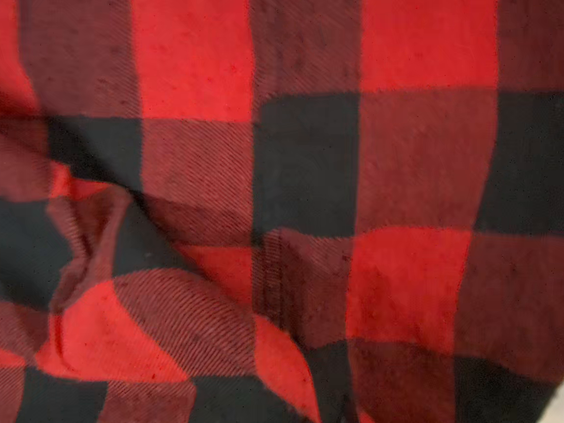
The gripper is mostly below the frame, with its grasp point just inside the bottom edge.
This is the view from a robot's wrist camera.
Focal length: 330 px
Taken left-right from the claw, the flannel at (272, 193) is located 17mm left.
The remaining forward travel before the fingers are even with the flannel at (272, 193) is 43mm.
From the hand camera's perspective, the flannel at (272, 193) is offset from the gripper centerline by 47mm up.
